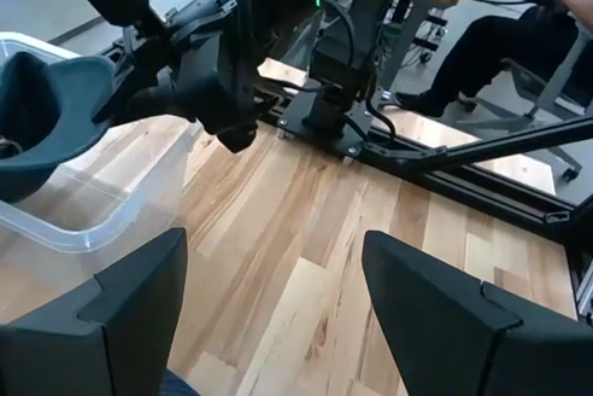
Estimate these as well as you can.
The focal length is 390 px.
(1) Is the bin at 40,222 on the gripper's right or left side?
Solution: left
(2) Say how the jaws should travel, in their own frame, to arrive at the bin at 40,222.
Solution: 0.146 m left, 0.056 m down and 0.132 m forward.
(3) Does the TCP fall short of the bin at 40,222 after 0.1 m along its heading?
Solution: Yes.
